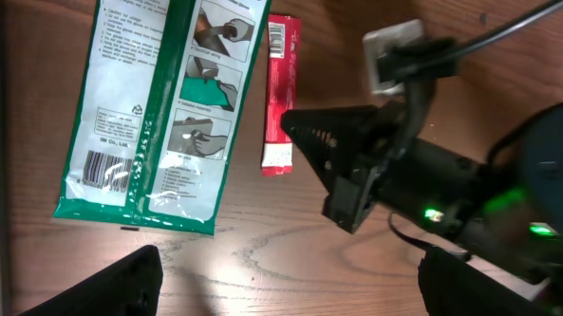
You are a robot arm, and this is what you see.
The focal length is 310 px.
Point (458, 190) appears at a camera distance of 18.2 cm.
Point (154, 103) appears at a camera distance of 26.7 cm.
Point (397, 148) appears at a camera distance of 19.9 cm.
